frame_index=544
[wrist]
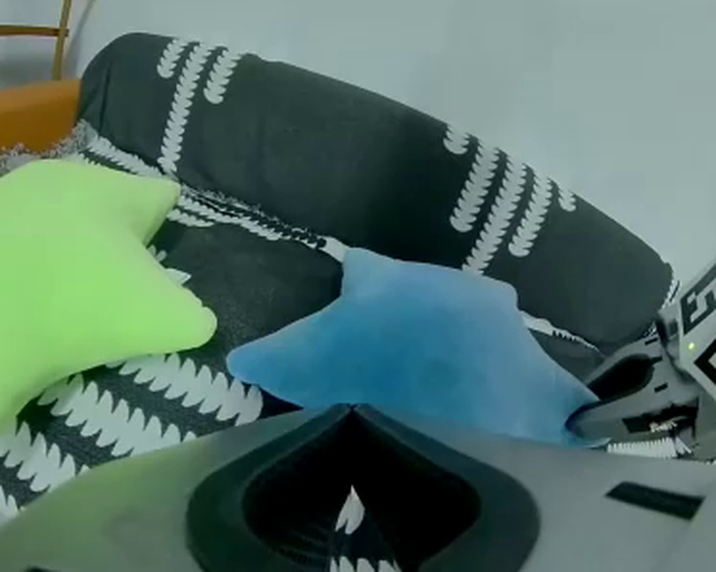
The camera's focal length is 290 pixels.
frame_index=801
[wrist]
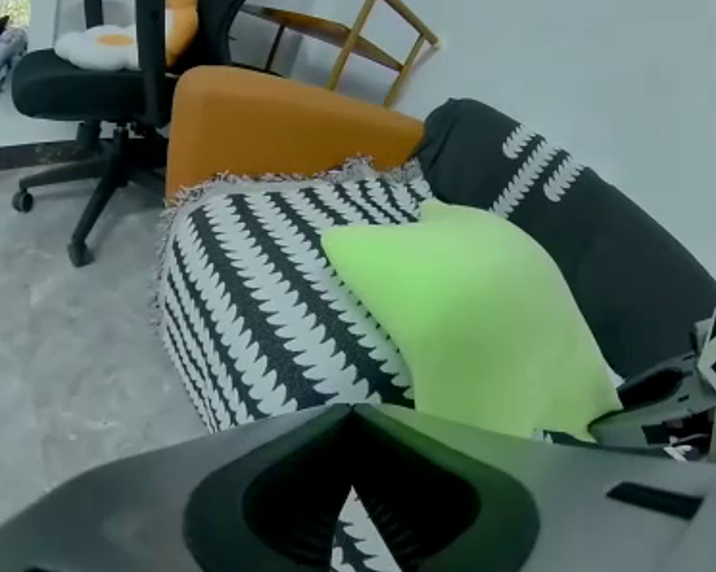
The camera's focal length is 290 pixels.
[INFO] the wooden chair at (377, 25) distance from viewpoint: 72.9cm
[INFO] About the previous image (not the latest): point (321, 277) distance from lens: 44.5cm
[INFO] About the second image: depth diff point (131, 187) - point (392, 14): 10.9cm
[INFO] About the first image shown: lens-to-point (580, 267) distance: 53.7cm
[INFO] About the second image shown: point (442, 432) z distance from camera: 8.5cm
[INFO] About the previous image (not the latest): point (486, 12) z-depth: 36.8cm
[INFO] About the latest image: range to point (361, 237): 25.9cm
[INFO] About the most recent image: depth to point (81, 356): 44.6cm
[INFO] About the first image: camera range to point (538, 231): 51.3cm
